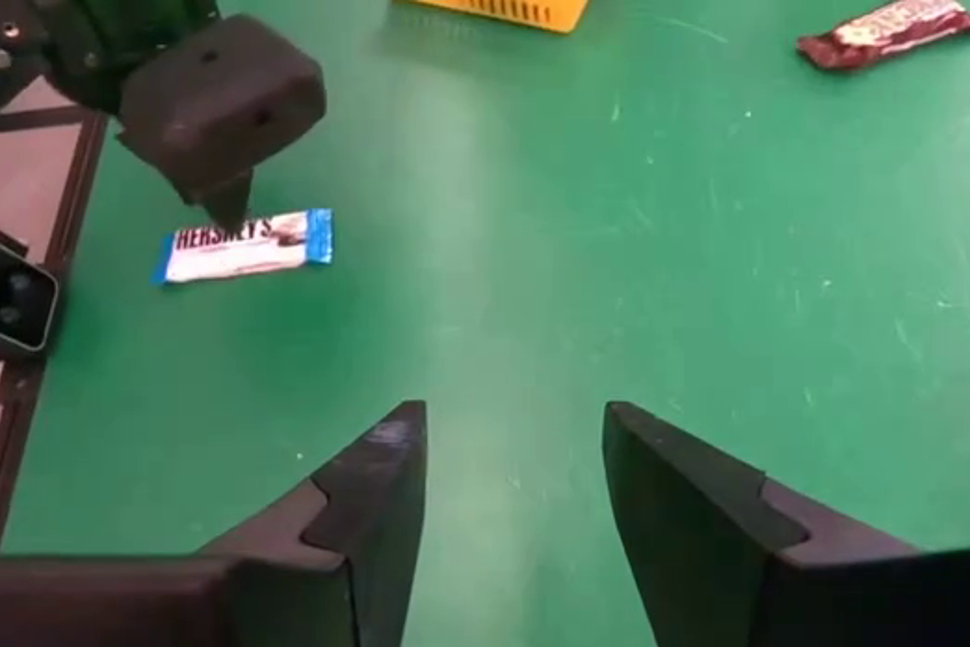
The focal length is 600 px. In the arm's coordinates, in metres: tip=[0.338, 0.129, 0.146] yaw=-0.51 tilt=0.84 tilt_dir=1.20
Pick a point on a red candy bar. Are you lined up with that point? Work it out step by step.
Red candy bar: pixel (878, 34)
Spot straight below the gripper: (558, 544)
Error right in the image ~ 0.190 m
Error up in the image ~ 0.257 m
Image right, in the arm's axes = (cos(yaw), sin(yaw)) = (cos(-0.51), sin(-0.51)) = (0.873, -0.488)
Image up, in the arm's axes = (-sin(yaw), cos(yaw)) = (0.488, 0.873)
Move = error right * image right + error up * image up = 0.190 * (0.873, -0.488) + 0.257 * (0.488, 0.873) = (0.291, 0.132) m
Target = tip + move = (0.338, 0.129) + (0.291, 0.132) = (0.629, 0.261) m
Length of the move = sqrt(0.291**2 + 0.132**2) = 0.320 m
Lined up (within 0.02 m)? 0.320 >= 0.02, so no
